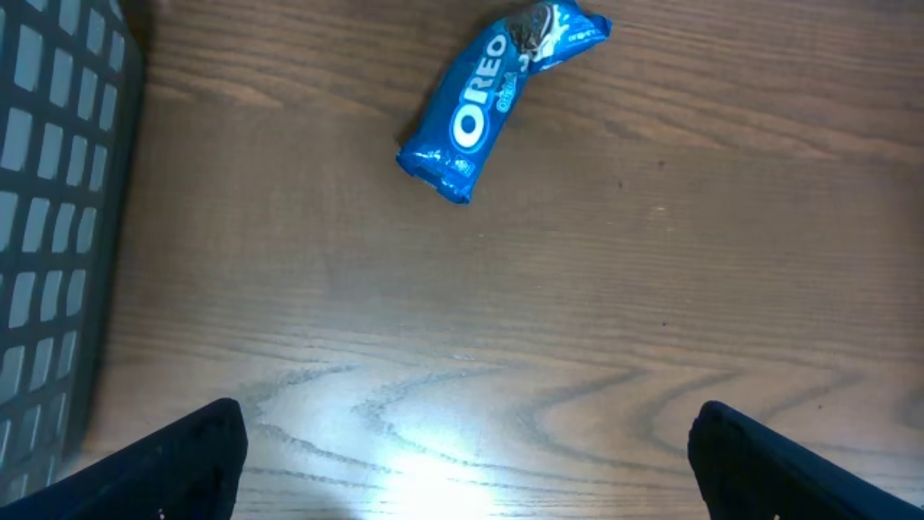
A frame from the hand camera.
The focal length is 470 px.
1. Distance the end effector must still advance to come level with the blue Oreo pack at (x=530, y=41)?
28.0 cm
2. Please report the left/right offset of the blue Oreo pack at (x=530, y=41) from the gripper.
right 4.4 cm
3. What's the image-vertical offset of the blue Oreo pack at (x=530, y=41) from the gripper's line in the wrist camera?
up 6.7 cm
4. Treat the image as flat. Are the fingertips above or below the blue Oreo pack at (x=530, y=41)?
below
